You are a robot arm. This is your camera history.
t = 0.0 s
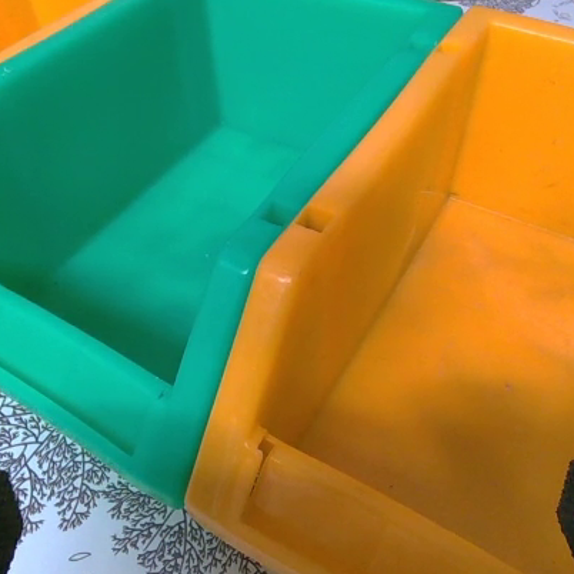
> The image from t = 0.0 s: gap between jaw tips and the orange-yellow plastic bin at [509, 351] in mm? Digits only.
126
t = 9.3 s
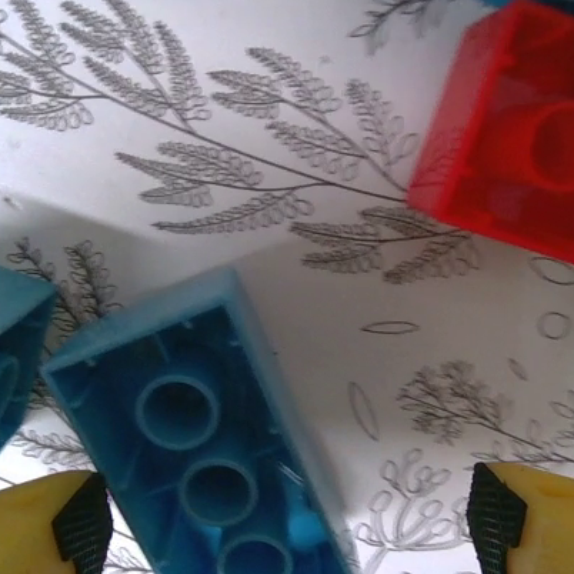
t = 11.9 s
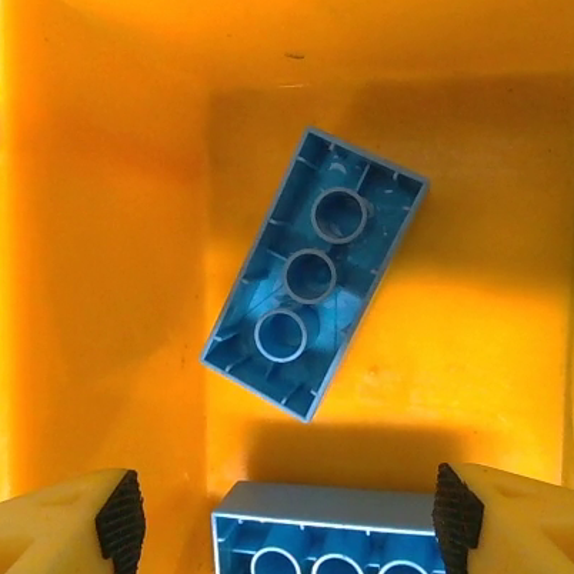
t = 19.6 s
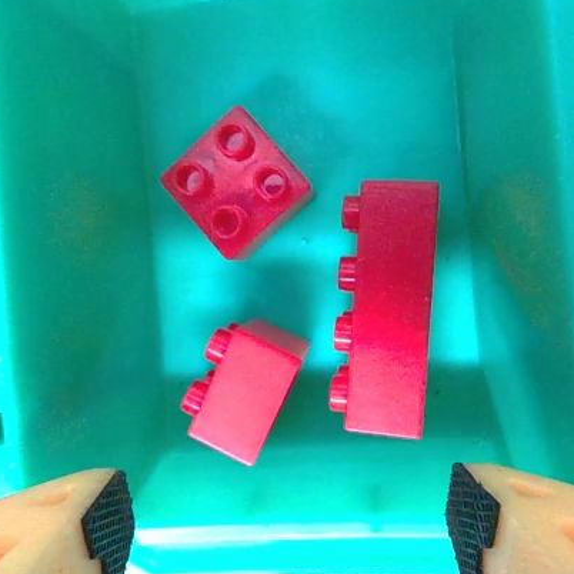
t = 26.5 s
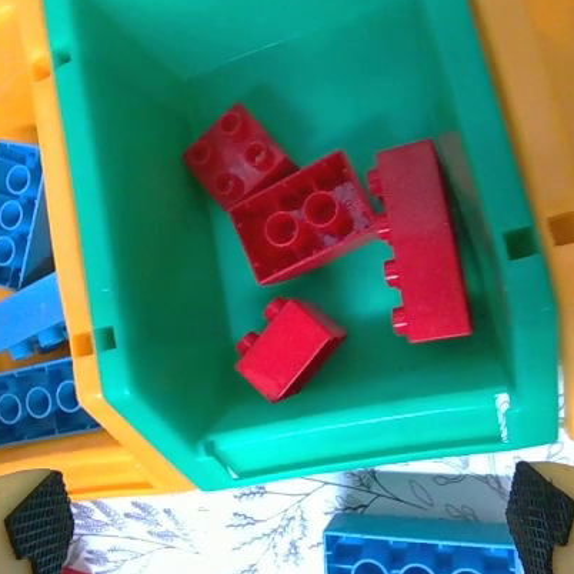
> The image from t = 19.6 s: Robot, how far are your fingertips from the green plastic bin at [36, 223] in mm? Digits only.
74
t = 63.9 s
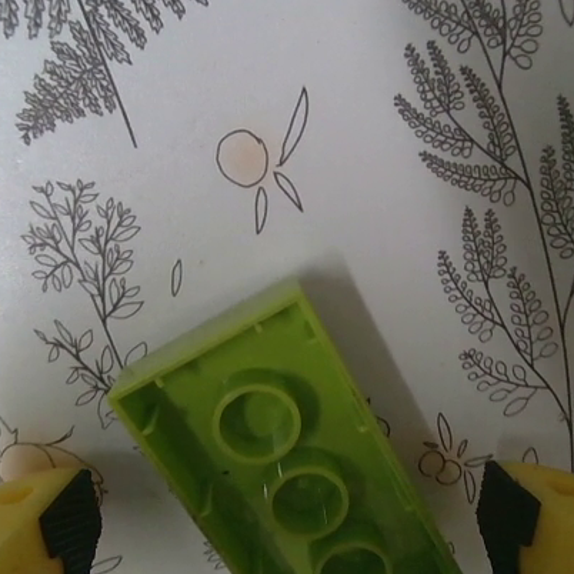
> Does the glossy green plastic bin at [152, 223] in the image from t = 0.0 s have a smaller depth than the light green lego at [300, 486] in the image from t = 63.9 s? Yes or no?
no
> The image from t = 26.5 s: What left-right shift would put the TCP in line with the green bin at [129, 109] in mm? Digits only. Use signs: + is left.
+53
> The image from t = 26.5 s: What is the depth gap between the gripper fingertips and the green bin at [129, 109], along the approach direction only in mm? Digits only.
129
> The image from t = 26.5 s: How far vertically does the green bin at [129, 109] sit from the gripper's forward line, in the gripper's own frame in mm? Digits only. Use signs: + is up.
+44
